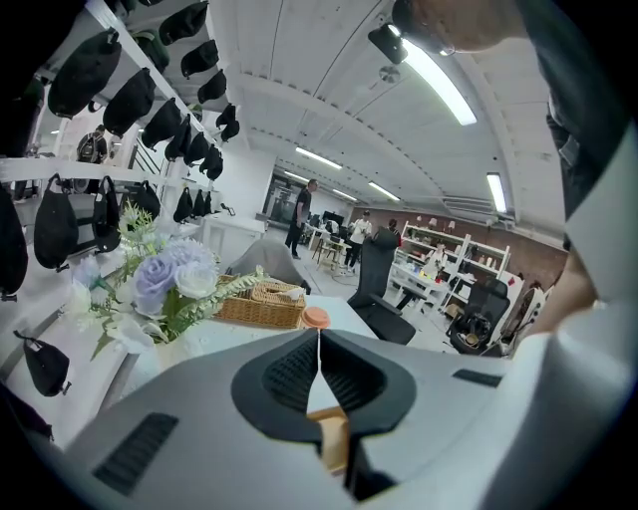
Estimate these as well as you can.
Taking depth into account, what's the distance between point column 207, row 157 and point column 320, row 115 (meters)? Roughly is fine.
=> Roughly 2.0 m.
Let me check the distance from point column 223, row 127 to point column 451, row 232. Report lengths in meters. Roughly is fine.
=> It comes to 5.0 m.
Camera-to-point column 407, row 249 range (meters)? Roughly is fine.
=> About 4.4 m.
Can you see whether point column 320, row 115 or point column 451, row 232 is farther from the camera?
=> point column 451, row 232
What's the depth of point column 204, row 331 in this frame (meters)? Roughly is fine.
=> Depth: 0.3 m.
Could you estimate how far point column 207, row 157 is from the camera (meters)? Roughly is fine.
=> That's 1.0 m.
